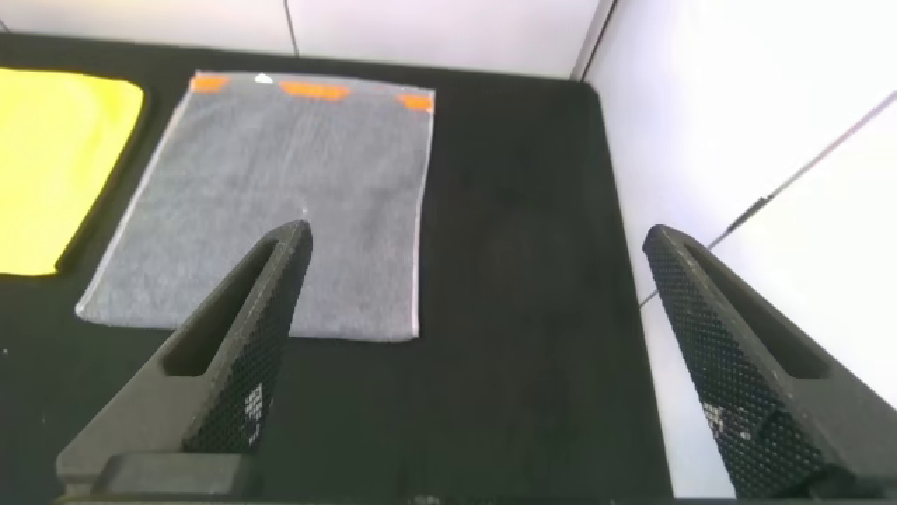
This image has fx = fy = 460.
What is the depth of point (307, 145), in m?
0.556
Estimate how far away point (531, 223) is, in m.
0.534
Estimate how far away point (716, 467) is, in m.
0.361
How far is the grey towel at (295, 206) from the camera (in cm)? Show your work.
True span ≈ 32.5 cm
Endpoints: (133, 195), (421, 215)
Span in pixels = sqrt((421 - 133)^2 + (215 - 195)^2) = 289 px
Depth = focal length * true span / span in pixels = 460 * 32.5 / 289 = 51.7 cm
